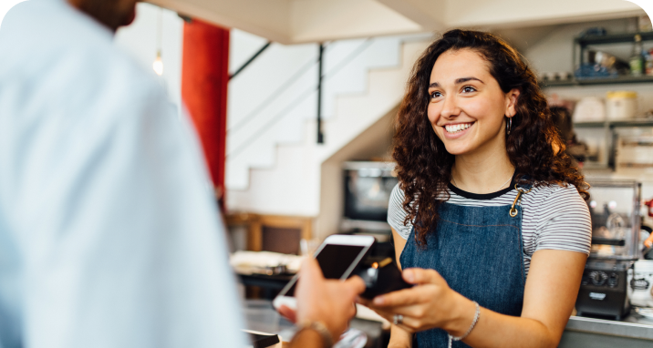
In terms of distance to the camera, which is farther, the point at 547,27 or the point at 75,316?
the point at 547,27

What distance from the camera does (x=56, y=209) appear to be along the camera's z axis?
352 millimetres

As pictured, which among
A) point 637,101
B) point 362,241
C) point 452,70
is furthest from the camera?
point 637,101

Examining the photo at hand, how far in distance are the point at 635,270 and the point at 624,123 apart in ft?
9.93

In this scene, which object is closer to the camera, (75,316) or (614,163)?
(75,316)

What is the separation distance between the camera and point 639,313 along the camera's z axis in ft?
7.03

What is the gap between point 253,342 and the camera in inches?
53.4

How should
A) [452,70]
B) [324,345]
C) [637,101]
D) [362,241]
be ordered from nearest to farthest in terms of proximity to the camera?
[324,345]
[362,241]
[452,70]
[637,101]

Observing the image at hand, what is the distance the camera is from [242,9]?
3602 mm

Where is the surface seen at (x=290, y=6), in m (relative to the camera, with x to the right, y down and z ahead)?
(-0.27, -1.26, 4.09)

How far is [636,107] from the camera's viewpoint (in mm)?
4867

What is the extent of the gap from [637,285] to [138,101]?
242 centimetres

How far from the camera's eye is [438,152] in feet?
5.29

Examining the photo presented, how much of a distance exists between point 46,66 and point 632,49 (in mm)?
5846

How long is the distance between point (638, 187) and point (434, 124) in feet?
4.75

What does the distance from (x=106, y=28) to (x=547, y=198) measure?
1178 millimetres

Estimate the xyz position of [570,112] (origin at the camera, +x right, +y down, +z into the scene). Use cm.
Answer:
(228, -57, 507)

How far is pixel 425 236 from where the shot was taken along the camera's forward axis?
4.92 ft

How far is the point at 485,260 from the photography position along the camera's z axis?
1417 mm

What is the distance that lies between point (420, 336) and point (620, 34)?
4.39 metres

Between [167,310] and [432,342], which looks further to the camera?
[432,342]

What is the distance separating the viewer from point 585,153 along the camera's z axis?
5.01 m

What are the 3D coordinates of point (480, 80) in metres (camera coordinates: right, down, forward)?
(0.40, -0.24, 1.40)
